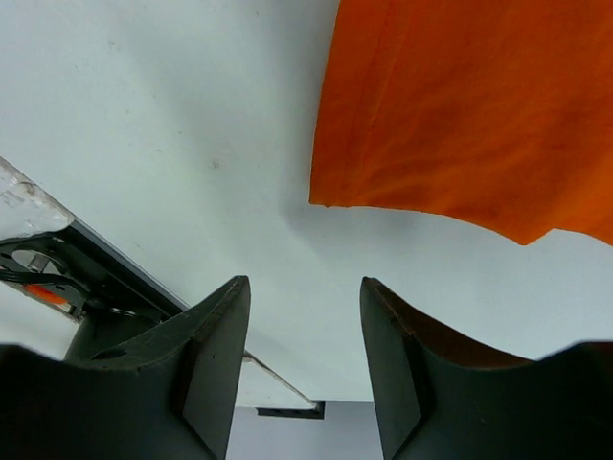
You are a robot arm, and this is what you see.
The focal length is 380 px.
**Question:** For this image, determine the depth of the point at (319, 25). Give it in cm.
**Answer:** Roughly 10 cm from the viewpoint.

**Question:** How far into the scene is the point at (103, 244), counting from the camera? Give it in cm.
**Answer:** Estimated at 21 cm.

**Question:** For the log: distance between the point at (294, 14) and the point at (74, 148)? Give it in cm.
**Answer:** About 11 cm.

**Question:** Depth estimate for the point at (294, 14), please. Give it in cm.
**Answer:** Its depth is about 10 cm.

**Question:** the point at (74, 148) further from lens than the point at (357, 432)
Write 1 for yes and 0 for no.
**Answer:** 0

